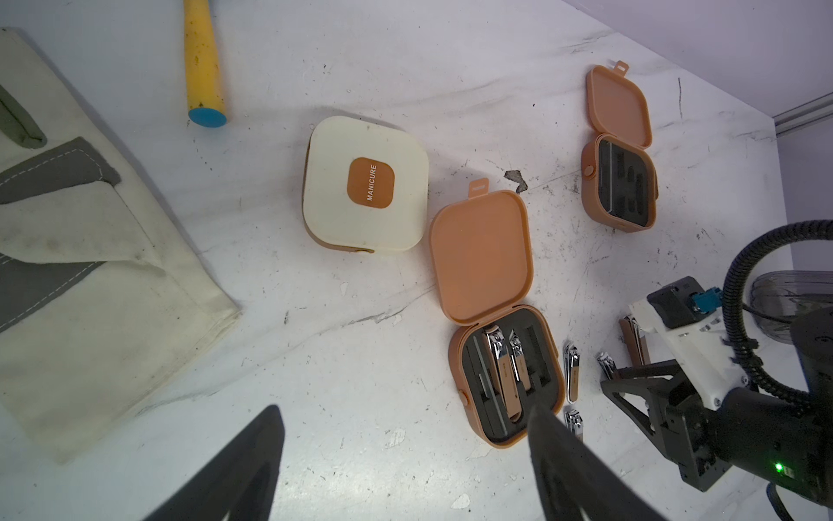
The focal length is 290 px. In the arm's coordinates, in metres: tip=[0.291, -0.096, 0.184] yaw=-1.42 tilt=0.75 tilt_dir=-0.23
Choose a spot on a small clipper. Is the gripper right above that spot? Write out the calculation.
Small clipper: pixel (571, 353)
Going straight down, the gripper lands at: (346, 363)
Error right in the picture ≈ 0.241 m
Error up in the picture ≈ 0.000 m
Picture right, in the arm's axes = (cos(yaw), sin(yaw)) = (cos(-1.42), sin(-1.42)) = (0.150, -0.989)
Picture up, in the arm's axes = (-sin(yaw), cos(yaw)) = (0.989, 0.150)
Move = error right × picture right + error up × picture up = 0.241 × (0.150, -0.989) + 0.000 × (0.989, 0.150) = (0.036, -0.238) m
Goal = tip + move = (0.291, -0.096) + (0.036, -0.238) = (0.327, -0.334) m
Length of the move = √(0.036² + (-0.238)²) = 0.241 m
Lined up (within 0.02 m)? 0.241 ≥ 0.02, so no
